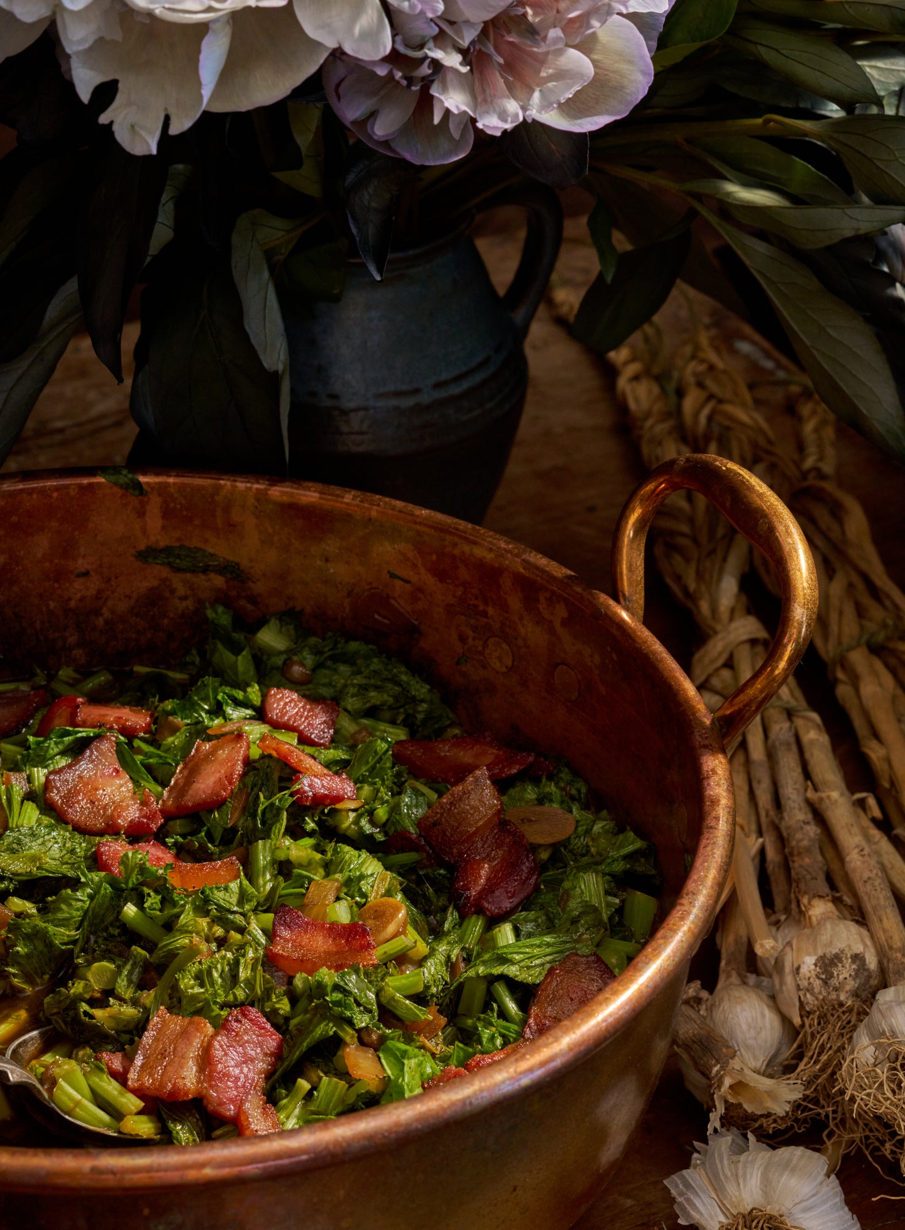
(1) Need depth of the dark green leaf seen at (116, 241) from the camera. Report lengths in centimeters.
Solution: 97.8 centimeters.
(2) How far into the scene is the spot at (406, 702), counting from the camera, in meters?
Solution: 1.077 meters.
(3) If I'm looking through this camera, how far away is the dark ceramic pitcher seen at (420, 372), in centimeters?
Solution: 111.4 centimeters.
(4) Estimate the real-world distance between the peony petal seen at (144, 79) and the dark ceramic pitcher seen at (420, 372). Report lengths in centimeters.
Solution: 29.9 centimeters.
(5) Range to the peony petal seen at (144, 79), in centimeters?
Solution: 85.8 centimeters.
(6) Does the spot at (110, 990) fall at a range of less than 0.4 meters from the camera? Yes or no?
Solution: No.
